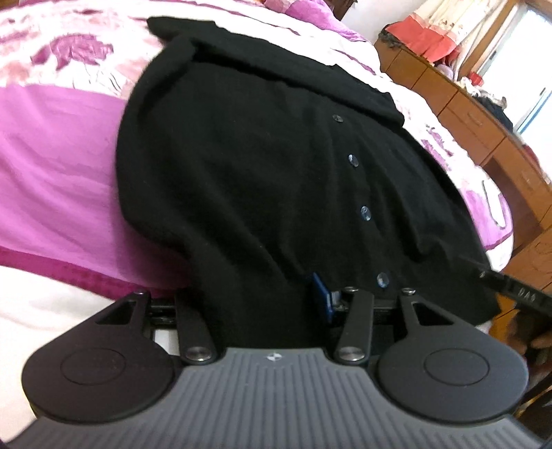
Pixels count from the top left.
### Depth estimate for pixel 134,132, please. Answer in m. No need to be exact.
The depth is 0.12 m.

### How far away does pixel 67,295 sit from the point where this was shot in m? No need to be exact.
Maybe 0.08 m.

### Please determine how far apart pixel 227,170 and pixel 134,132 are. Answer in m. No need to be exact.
Looks like 0.06 m.

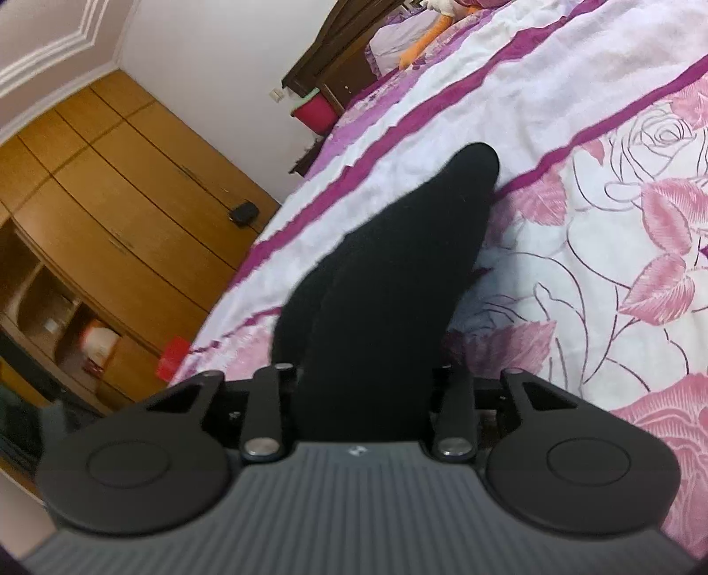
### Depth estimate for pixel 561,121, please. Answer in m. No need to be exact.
The depth is 0.18 m.

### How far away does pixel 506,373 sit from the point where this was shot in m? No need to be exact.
Maybe 0.09 m.

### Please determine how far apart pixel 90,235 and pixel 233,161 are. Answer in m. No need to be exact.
Looks like 1.39 m.

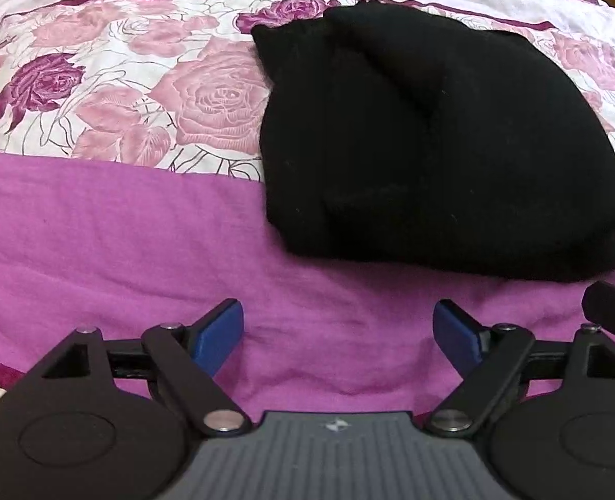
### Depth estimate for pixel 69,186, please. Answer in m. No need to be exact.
The depth is 0.18 m.

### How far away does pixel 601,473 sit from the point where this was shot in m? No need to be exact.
Maybe 0.04 m.

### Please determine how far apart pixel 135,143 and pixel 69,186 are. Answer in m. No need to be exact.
Looks like 0.05 m.

